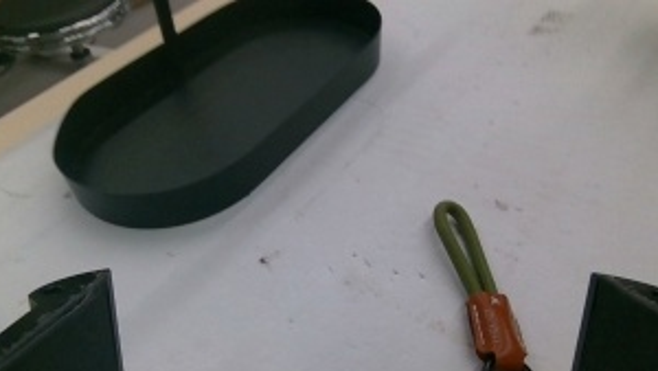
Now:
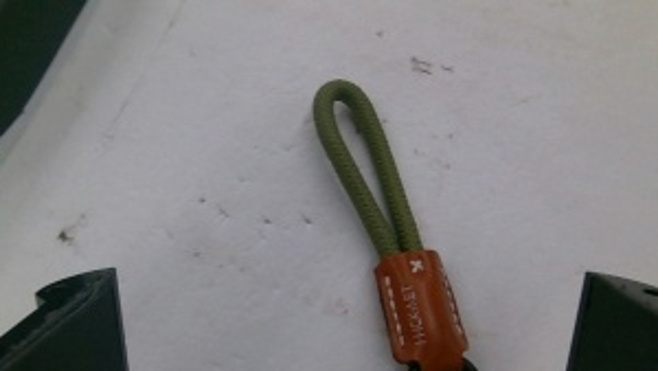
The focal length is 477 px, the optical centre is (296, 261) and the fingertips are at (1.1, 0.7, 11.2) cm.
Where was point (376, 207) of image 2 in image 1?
[468, 266]
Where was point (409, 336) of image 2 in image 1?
[488, 338]
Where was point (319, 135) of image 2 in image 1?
[435, 226]
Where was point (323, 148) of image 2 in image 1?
[437, 234]
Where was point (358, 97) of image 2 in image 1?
[461, 211]
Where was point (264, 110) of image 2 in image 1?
[399, 214]
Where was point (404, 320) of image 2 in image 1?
[485, 329]
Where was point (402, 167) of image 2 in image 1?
[486, 253]
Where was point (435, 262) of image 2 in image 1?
[506, 302]
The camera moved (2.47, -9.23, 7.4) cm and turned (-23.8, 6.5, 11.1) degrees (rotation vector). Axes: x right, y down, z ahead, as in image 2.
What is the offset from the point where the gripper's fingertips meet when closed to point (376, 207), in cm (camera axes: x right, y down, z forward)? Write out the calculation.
Match in image 1: (468, 266)
Lens distortion: small
Corrected for the turn = (468, 266) rotated by (23.8, -6.5, -11.1) degrees = (400, 29)
Shift in y = 29 − 207 = -178 px
Pixels from centre = 29 − 261 = -232 px
Depth = (focal length × move down − pixels from centre × move ahead) / shift = (477 × (-9.23) − (-232) × 7.4) / (-178) = (-4402.71 − (-1716.8)) / (-178) = -2685.91 / (-178) = 15.1 cm
Right of the camera = (x − centre x) × depth / focal length = (376 − 296) × 15.1 / 477 = 2.5 cm
Down from the camera = (y − centre y) × depth / focal length = (207 − 261) × 15.1 / 477 = -1.7 cm
Offset = (right, down, depth) − fingertips = (2.5, -1.7, 15.1) − (1.1, 0.7, 11.2) = (1.4, -2.4, 3.9) cm
Would closing now pinch that exact spot? no
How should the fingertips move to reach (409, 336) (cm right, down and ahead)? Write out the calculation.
Match in image 1: (488, 338)
Lens distortion: small
Corrected for the turn = (488, 338) rotated by (23.8, -6.5, -11.1) degrees = (424, 105)
Shift in y = 105 − 336 = -231 px
Pixels from centre = 105 − 261 = -156 px
Depth = (focal length × move down − pixels from centre × move ahead) / shift = (477 × (-9.23) − (-156) × 7.4) / (-231) = (-4402.71 − (-1154.4)) / (-231) = -3248.31 / (-231) = 14.1 cm
Right of the camera = (x − centre x) × depth / focal length = (409 − 296) × 14.1 / 477 = 3.3 cm
Down from the camera = (y − centre y) × depth / focal length = (336 − 261) × 14.1 / 477 = 2.2 cm
Offset = (right, down, depth) − fingertips = (3.3, 2.2, 14.1) − (1.1, 0.7, 11.2) = (2.2, 1.5, 2.9) cm
Would closing now pinch that exact spot? no
